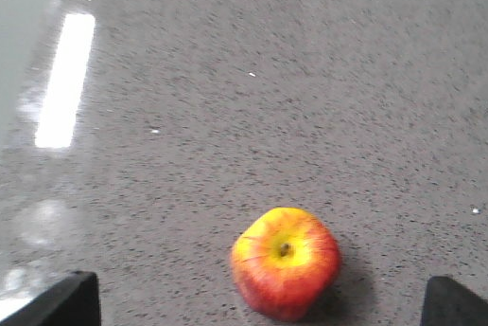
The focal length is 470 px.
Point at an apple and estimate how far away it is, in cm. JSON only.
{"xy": [286, 260], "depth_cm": 28.3}
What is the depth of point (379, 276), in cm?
34.4
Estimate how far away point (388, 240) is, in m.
0.360
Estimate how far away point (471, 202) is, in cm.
38.1
